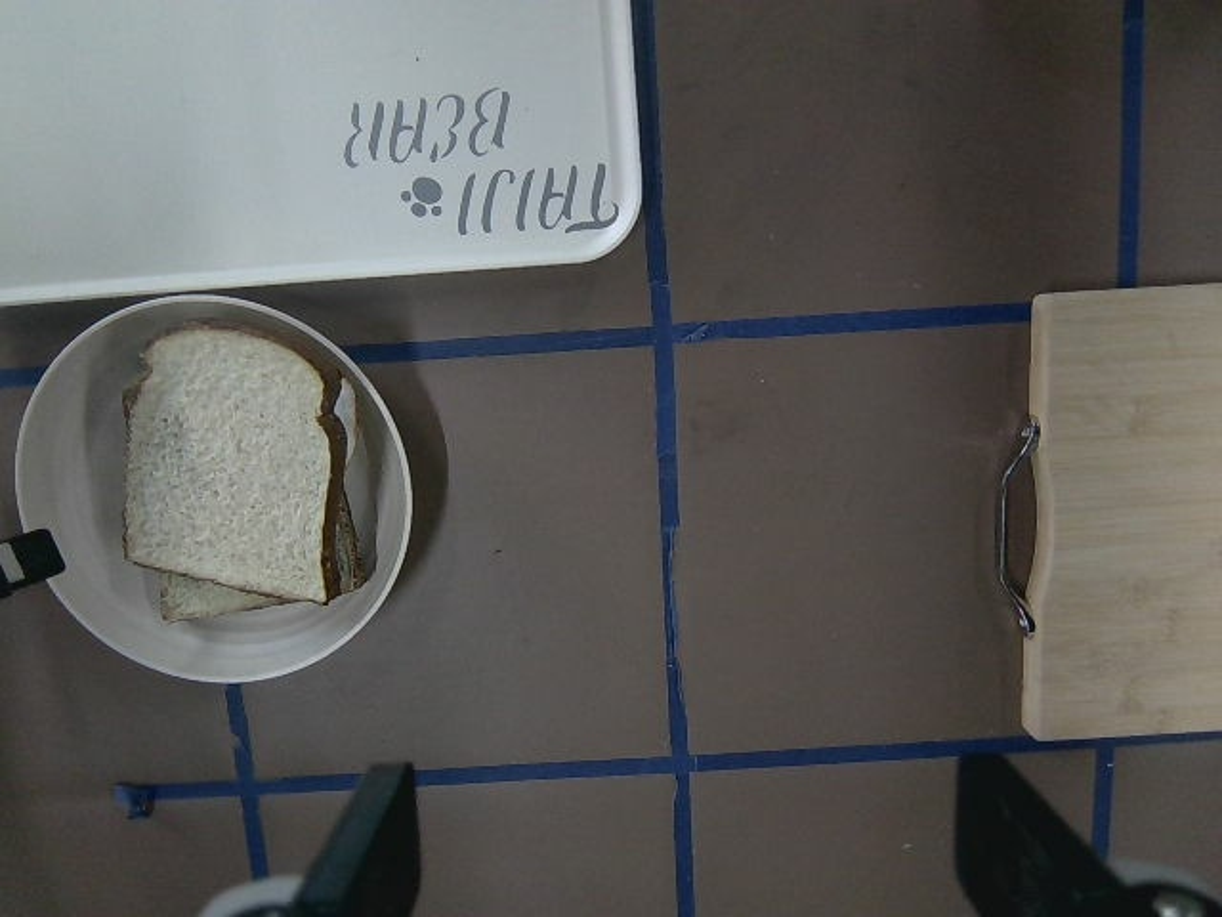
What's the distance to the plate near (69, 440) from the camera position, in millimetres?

About 454 millimetres

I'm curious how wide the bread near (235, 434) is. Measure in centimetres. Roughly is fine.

About 11 centimetres

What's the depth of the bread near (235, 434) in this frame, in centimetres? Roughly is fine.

About 42 centimetres

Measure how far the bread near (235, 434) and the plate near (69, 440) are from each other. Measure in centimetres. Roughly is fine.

About 11 centimetres

